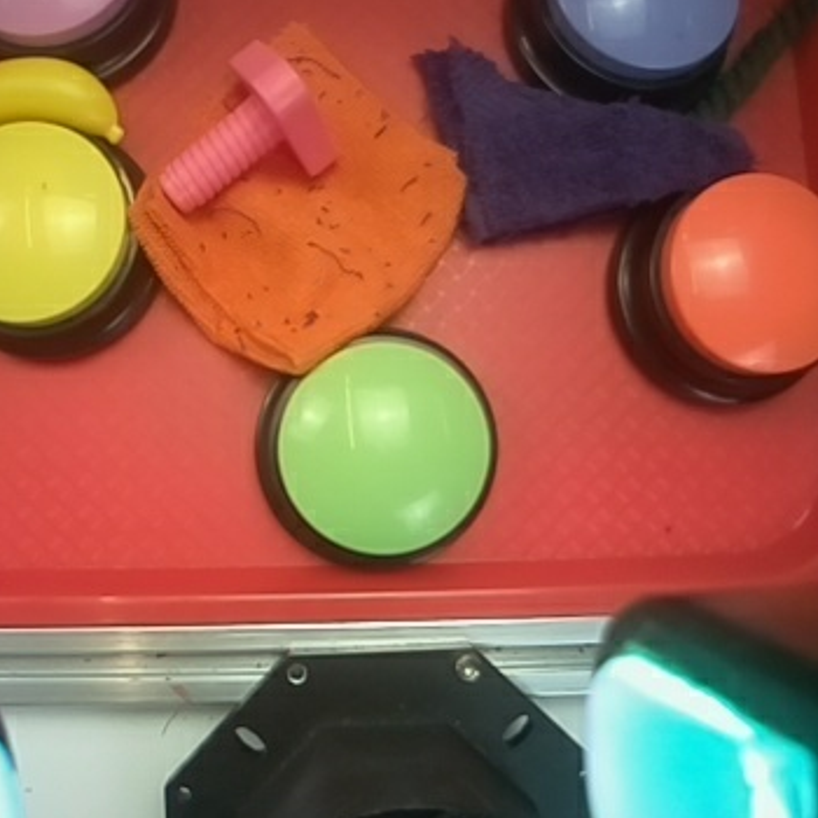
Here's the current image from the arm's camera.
> Need depth of the orange button at (756,274) from the camera. I need it in cm.
Close to 25.7 cm.
> How far off is the orange cloth at (307,246) from whoever took this picture in cm?
Maybe 26.8 cm.
> Where in the image can you see the small bright-pink toy bolt?
(248,136)
> How wide must the gripper open to fit around the green button in cm?
That'd be about 8.3 cm.
